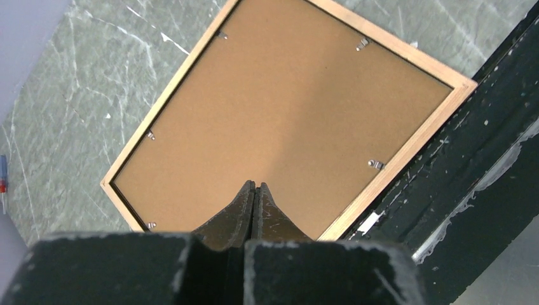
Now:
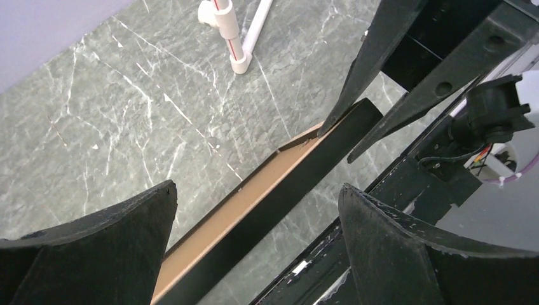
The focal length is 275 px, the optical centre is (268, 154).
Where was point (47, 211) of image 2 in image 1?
[82, 192]
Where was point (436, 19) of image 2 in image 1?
moved
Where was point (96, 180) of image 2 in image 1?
[116, 152]
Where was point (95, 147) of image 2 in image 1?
[108, 116]
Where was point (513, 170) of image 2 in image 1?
out of view
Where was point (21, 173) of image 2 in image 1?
[55, 159]
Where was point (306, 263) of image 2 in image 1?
[377, 216]
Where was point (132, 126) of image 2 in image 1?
[137, 83]
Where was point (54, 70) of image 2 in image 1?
[57, 44]
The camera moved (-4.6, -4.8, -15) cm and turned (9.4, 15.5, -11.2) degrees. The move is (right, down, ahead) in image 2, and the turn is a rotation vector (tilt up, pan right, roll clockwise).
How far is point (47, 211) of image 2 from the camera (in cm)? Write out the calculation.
Match in image 1: (82, 192)
Lens distortion: small
Corrected for the turn = (82, 192) rotated by (-9.4, -15.5, 11.2) degrees = (-75, 199)
Parallax in x = -75 - 47 = -122 px
Pixels from centre = -75 - 268 = -343 px
Depth = (focal length * move right - pixels from centre * move ahead) / parallax = (275 * (-4.6) - (-343) * (-15)) / (-122) = (-1265 - 5145) / (-122) = -6410 / (-122) = 52.5 cm
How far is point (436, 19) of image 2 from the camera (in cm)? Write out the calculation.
Match in image 1: it moved, so can't triangulate
Depth ≈ 16.1 cm
